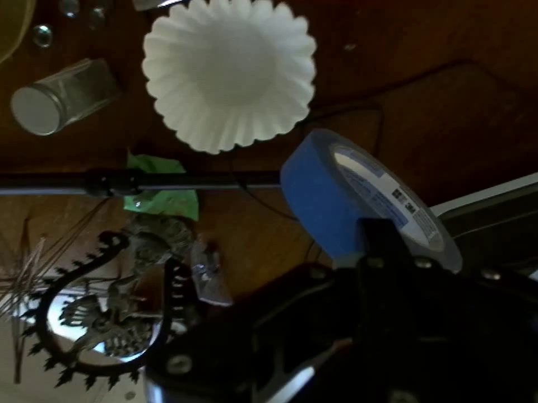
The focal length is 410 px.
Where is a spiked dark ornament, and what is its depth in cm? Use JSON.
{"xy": [100, 330], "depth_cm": 39.3}
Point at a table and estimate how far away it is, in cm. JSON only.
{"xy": [497, 33], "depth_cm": 38.7}
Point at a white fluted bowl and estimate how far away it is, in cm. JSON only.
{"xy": [233, 62], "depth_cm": 41.6}
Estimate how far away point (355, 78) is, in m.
0.42
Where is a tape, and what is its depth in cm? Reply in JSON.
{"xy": [315, 192], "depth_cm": 18.1}
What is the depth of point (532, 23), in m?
0.38
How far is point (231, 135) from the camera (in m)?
0.41
